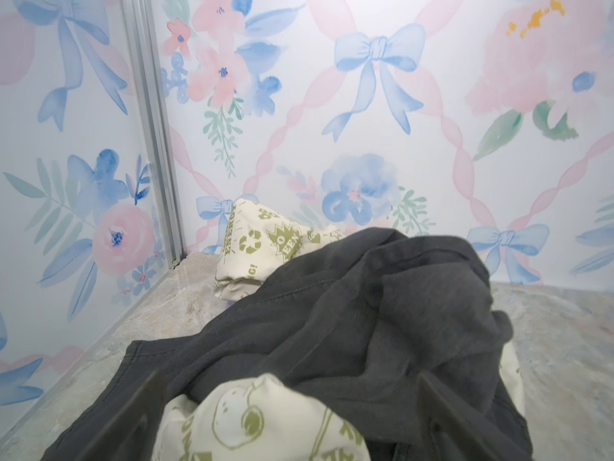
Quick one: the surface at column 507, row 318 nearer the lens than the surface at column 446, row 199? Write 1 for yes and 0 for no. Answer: 1
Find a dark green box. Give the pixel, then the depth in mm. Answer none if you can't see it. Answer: none
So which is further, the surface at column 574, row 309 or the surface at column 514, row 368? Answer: the surface at column 574, row 309
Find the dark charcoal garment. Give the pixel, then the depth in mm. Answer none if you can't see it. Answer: column 363, row 312, 207 millimeters
